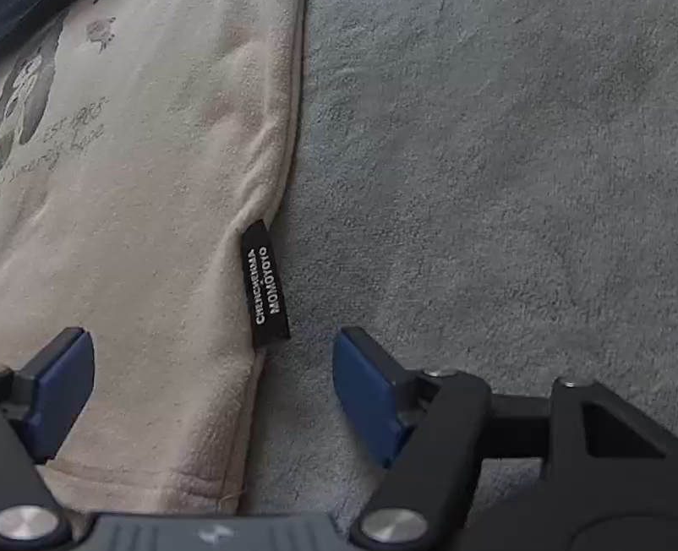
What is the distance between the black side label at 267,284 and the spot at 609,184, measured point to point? approx 93 millimeters
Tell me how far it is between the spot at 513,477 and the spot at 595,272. Looks like 44 millimeters.
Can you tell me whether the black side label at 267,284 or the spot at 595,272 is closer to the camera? The closer one is the spot at 595,272.
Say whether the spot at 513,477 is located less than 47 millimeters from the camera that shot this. no
